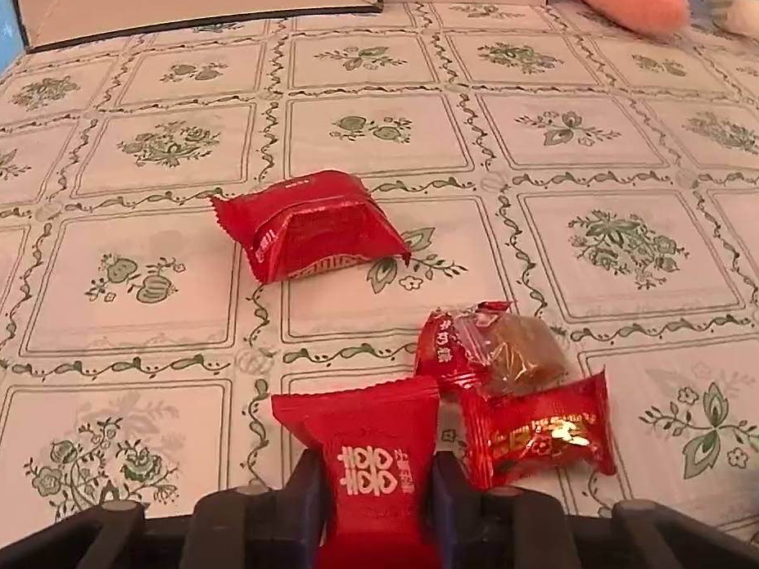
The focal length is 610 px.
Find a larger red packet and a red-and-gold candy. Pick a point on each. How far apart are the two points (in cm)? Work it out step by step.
Larger red packet: pixel (316, 232), depth ≈ 21.6 cm
Red-and-gold candy: pixel (541, 437), depth ≈ 16.8 cm
Gap across the image ≈ 9.4 cm
Depth gap = 21.6 - 16.8 = 4.8 cm
Straight-line distance = √(gap across the image² + depth gap²) = √(9.4² + 4.8²) = 10.6 cm
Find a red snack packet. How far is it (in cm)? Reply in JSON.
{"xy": [373, 478], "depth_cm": 13.7}
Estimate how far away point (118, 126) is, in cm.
30.0
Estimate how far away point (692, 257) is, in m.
0.241
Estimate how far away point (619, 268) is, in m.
0.236
